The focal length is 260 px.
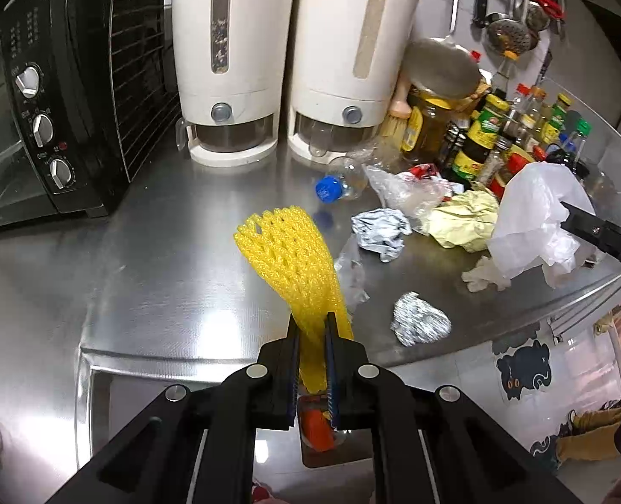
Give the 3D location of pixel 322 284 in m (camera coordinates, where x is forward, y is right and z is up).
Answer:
(0.121, 0.006, -0.015)

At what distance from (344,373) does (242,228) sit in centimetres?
8.1

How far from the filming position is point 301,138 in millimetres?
394

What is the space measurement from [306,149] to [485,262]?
307 mm

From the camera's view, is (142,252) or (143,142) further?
(143,142)

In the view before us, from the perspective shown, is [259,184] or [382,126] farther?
[382,126]

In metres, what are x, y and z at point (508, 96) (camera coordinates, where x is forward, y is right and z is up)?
(0.371, 0.424, 0.338)

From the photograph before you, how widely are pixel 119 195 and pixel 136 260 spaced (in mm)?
129

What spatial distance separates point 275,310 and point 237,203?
15.3cm

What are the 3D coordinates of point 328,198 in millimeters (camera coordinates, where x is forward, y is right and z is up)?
(303, 21, 63)

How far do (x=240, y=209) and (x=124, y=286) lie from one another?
6.54 inches

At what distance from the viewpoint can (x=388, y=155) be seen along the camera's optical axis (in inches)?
13.81

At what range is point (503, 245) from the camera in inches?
5.27

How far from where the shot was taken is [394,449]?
0.152 feet

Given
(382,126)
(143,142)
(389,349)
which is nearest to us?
(389,349)

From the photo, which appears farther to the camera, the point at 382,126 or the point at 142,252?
the point at 382,126

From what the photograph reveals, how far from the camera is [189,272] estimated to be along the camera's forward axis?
0.817 ft

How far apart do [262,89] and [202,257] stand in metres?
0.225

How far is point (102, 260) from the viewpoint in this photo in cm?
24.1

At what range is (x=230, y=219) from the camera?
0.300 metres

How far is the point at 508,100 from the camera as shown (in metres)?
0.370

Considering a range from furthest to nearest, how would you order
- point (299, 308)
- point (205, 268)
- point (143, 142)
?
point (143, 142)
point (205, 268)
point (299, 308)

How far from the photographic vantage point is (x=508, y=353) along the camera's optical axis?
1015mm
